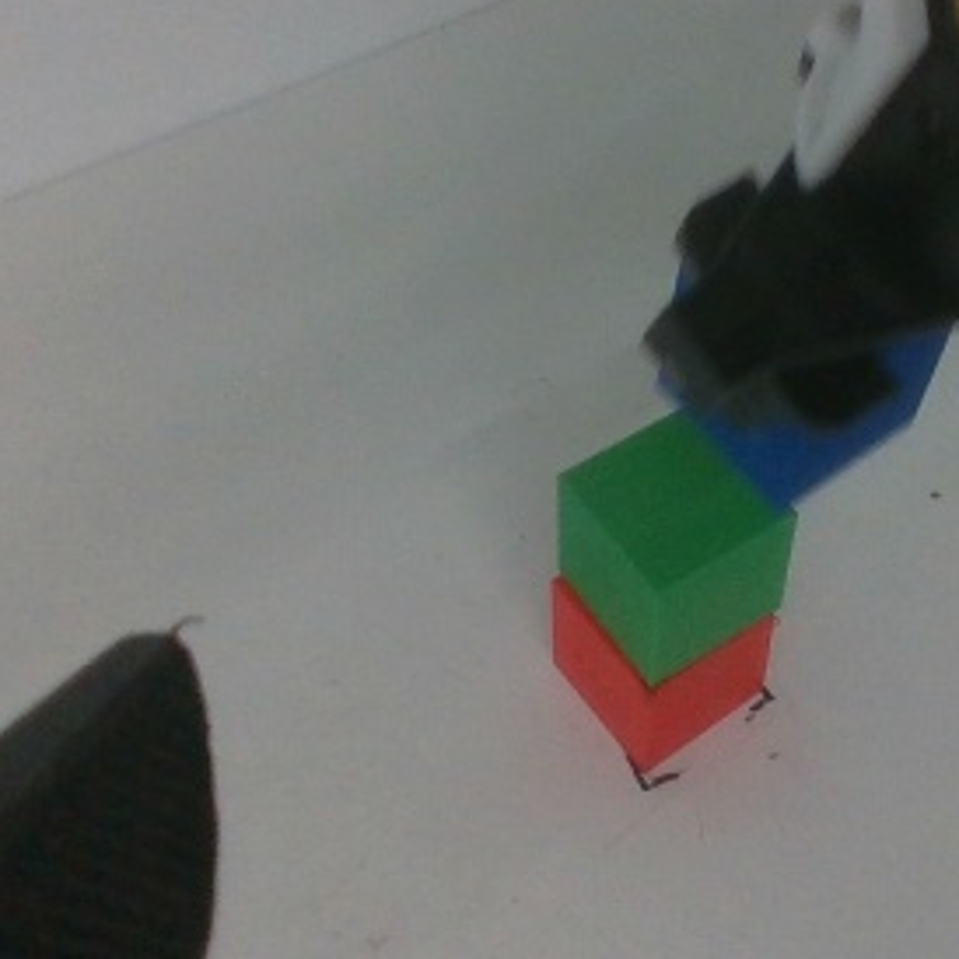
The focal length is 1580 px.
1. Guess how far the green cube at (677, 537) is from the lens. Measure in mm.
Close to 441 millimeters.
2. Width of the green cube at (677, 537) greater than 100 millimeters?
no
